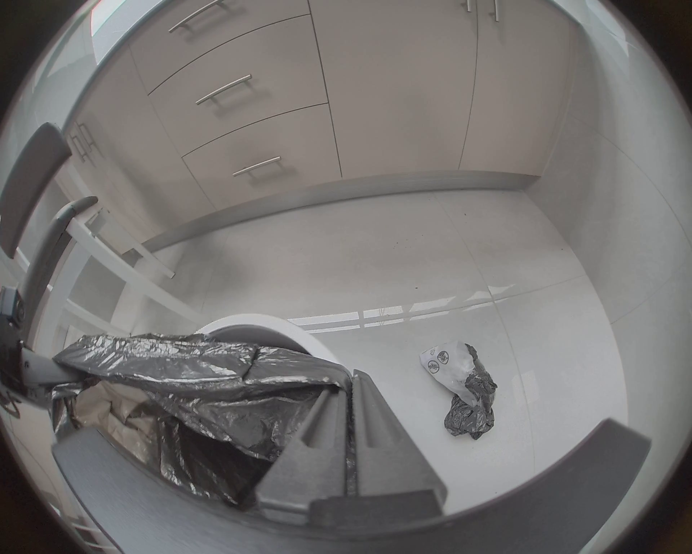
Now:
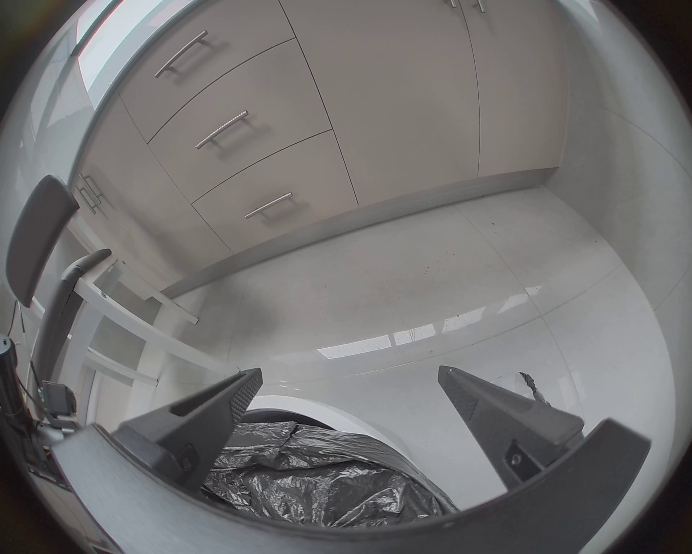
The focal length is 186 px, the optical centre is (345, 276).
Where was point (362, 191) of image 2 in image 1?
[347, 165]
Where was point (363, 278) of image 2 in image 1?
[336, 246]
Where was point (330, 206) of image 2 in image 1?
[316, 175]
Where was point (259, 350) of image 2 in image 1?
[232, 303]
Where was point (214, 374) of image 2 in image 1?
[188, 324]
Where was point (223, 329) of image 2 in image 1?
[200, 282]
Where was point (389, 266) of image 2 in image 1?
[362, 237]
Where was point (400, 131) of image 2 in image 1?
[392, 115]
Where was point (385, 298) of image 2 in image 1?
[354, 265]
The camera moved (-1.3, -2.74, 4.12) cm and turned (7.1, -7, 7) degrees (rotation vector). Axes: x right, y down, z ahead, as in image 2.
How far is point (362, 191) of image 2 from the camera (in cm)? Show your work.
Match in image 1: (347, 165)
Lens distortion: too large to triangulate
Estimated depth ≈ 47.0 cm
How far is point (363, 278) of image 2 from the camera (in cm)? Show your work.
Match in image 1: (336, 246)
Lens distortion: small
With the camera's turn undone = (336, 246) rotated by (-7.1, 7, -7) degrees = (357, 269)
Shift in y = 269 - 278 = -9 px, too small to triangulate
Estimated depth ≈ 49.2 cm
